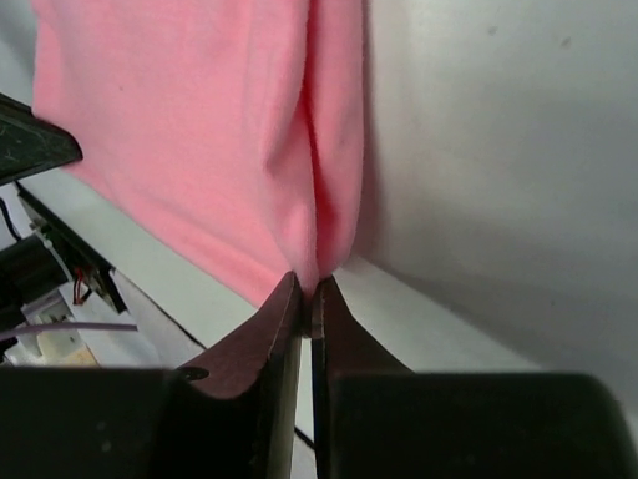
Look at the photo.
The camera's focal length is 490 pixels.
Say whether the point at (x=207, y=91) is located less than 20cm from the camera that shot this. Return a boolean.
true
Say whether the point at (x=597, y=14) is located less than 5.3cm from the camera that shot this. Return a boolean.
false
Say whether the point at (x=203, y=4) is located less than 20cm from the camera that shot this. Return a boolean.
true
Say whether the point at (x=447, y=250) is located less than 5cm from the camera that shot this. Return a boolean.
false
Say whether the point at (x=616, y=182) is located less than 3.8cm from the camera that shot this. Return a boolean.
false
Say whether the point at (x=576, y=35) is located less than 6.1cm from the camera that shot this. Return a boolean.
false
